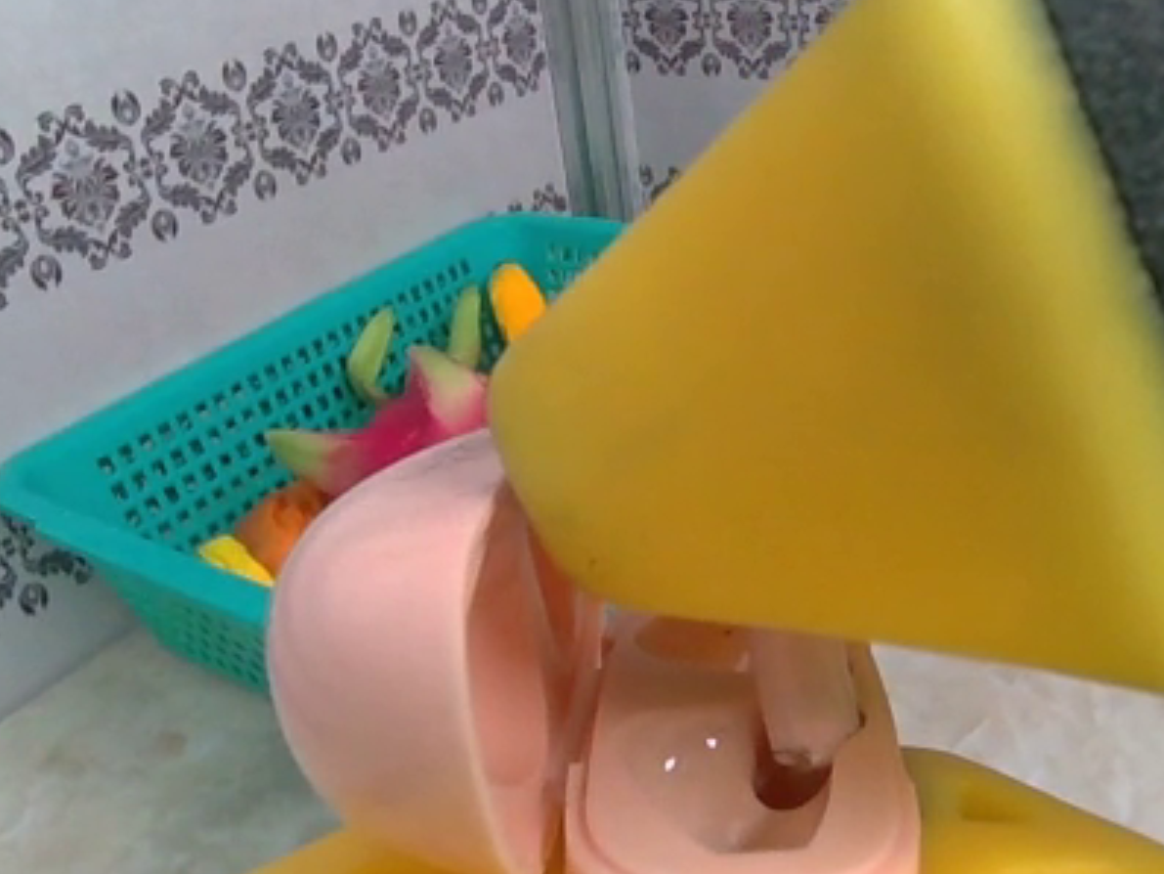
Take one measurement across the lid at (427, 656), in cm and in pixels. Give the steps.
Physical size: about 2.4 cm
Edges: (335, 504), (548, 854)
Apparent size = sqrt((548 - 335)^2 + (854 - 504)^2) = 410 px
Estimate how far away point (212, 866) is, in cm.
42.3
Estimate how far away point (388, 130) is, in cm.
64.6
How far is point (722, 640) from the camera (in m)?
0.08
